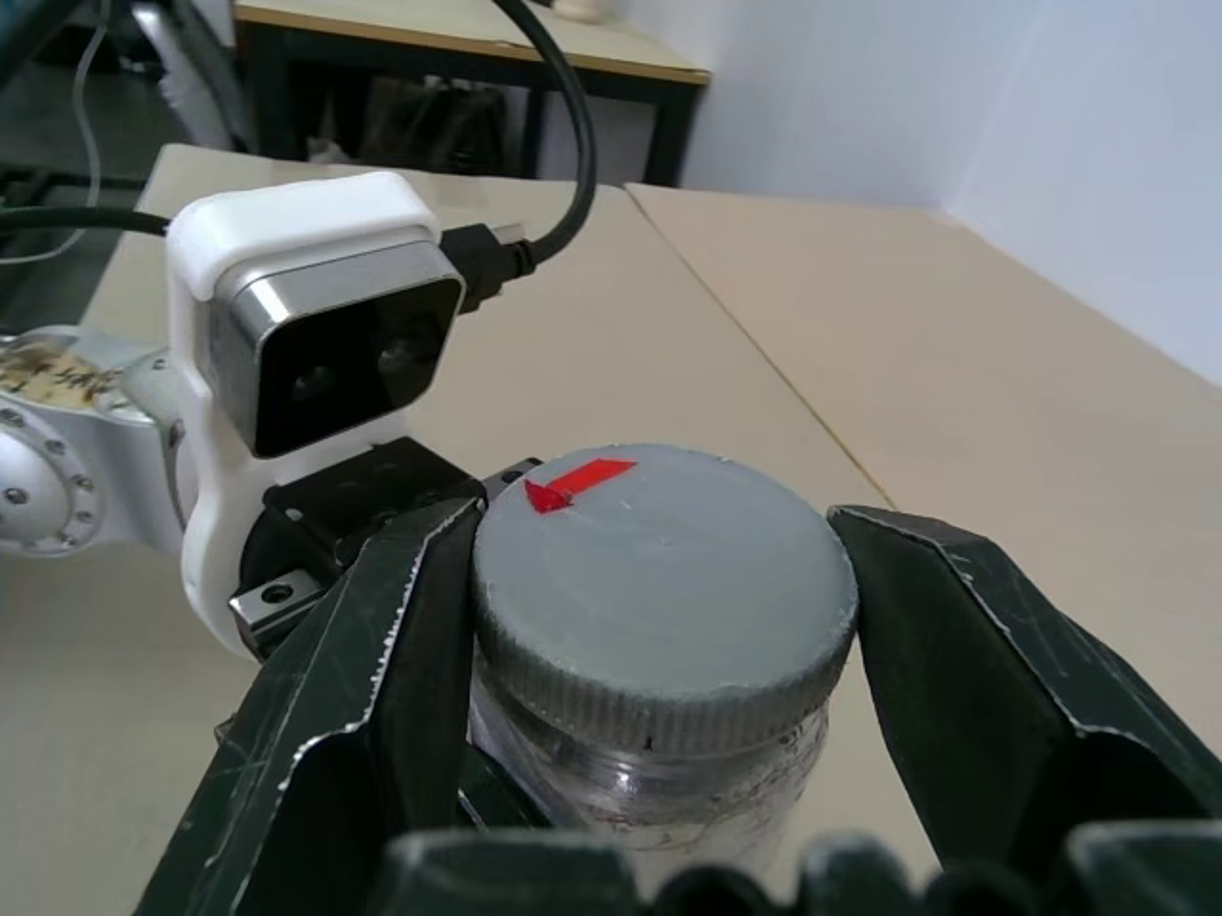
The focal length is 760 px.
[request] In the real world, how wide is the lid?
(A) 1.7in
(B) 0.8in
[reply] (A) 1.7in
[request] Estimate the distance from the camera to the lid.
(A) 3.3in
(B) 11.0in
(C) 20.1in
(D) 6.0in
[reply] (A) 3.3in
